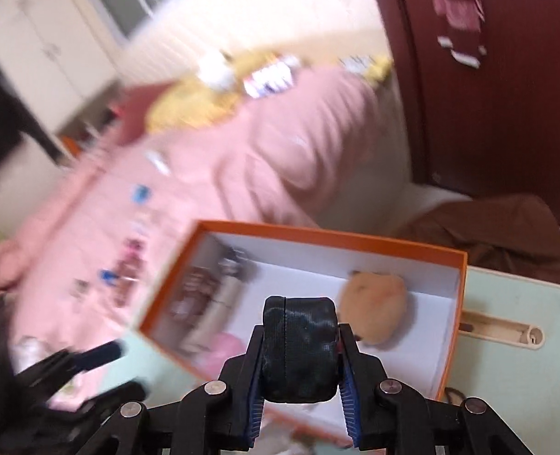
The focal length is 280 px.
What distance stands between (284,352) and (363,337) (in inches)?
4.23

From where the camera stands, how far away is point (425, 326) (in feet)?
0.608

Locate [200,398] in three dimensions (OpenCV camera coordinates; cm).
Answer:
(-2.5, 4.9, 7.0)

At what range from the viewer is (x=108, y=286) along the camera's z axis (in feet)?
1.648

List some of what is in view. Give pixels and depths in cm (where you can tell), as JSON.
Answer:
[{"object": "orange box", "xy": [455, 315]}, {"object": "black case", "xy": [300, 352], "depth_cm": 9.7}]

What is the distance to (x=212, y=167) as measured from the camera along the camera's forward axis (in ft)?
1.856

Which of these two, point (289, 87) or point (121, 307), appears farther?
point (289, 87)

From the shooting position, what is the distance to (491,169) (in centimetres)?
59.8

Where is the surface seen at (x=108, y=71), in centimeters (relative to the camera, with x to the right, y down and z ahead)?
(-101.2, -93.7, 123.9)

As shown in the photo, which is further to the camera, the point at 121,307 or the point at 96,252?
the point at 96,252

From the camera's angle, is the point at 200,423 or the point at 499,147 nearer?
the point at 200,423

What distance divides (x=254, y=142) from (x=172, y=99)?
50.5 cm

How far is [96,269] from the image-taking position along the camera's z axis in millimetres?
567

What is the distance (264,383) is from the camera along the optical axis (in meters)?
0.093

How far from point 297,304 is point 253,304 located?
15.7 cm

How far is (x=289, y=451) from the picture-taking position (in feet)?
0.519

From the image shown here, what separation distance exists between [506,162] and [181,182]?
0.810 meters

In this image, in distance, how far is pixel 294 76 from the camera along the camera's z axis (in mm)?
703
